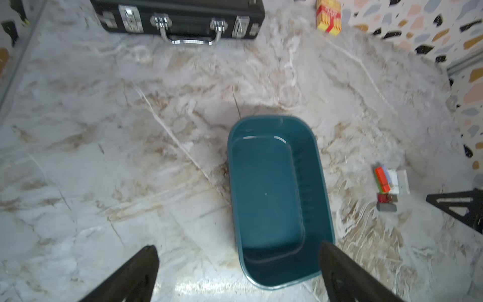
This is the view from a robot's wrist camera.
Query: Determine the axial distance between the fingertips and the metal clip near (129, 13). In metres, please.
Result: about 0.276 m
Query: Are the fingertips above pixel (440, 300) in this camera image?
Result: yes
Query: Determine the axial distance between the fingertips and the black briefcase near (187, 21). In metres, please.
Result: about 0.311 m
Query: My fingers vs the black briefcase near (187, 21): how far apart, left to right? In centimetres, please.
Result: left by 9.3 cm
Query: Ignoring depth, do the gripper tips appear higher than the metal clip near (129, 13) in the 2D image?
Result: no
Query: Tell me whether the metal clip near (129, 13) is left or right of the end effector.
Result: left
